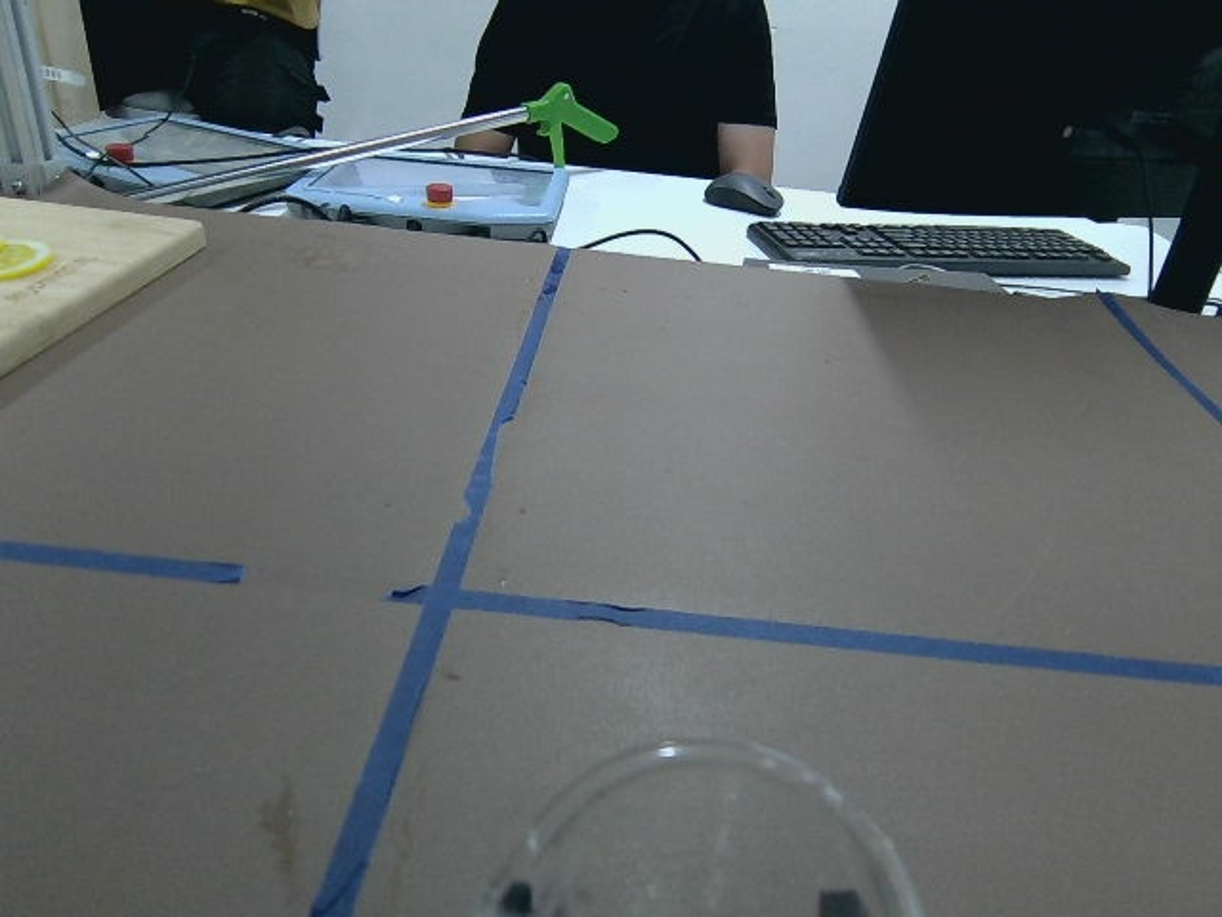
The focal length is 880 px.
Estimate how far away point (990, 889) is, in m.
0.236
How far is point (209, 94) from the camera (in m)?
1.413
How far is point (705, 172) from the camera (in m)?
1.445
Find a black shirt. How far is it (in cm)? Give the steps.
Pixel: (680, 67)
Opposite edges: (470, 88), (774, 88)
Size in pixels = 774 - 470 = 304 px
True size ≈ 49.0 cm
Depth = focal length · true size / size in pixels = 880 · 49.0 / 304 = 141.8 cm
